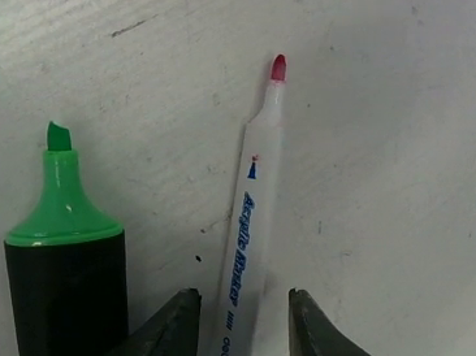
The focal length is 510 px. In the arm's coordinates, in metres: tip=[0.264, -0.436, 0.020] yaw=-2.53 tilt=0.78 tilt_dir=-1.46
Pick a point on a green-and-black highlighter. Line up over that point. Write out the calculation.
Green-and-black highlighter: at (65, 251)
Where the gripper would land: (242, 295)
Error right in the image ~ -0.049 m
Error up in the image ~ 0.021 m
Image right, in the arm's axes = (cos(yaw), sin(yaw)) = (cos(-2.53), sin(-2.53)) = (-0.819, -0.574)
Image up, in the arm's axes = (-sin(yaw), cos(yaw)) = (0.574, -0.819)
Move = error right * image right + error up * image up = -0.049 * (-0.819, -0.574) + 0.021 * (0.574, -0.819) = (0.052, 0.011) m
Target = tip + move = (0.264, -0.436) + (0.052, 0.011) = (0.316, -0.425) m
Distance to move = sqrt(0.052**2 + 0.011**2) = 0.053 m
Lined up already (within 0.02 m)? 0.053 >= 0.02, so no
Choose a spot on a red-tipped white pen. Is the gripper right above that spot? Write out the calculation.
Red-tipped white pen: at (245, 265)
Where the gripper would land: (242, 295)
Error right in the image ~ 0.001 m
Error up in the image ~ 0.009 m
Image right, in the arm's axes = (cos(yaw), sin(yaw)) = (cos(-2.53), sin(-2.53)) = (-0.819, -0.574)
Image up, in the arm's axes = (-sin(yaw), cos(yaw)) = (0.574, -0.819)
Move = error right * image right + error up * image up = 0.001 * (-0.819, -0.574) + 0.009 * (0.574, -0.819) = (0.004, -0.008) m
Target = tip + move = (0.264, -0.436) + (0.004, -0.008) = (0.268, -0.444) m
Distance to move = sqrt(0.004**2 + (-0.008)**2) = 0.009 m
Lined up (within 0.02 m)? 0.009 < 0.02, so yes
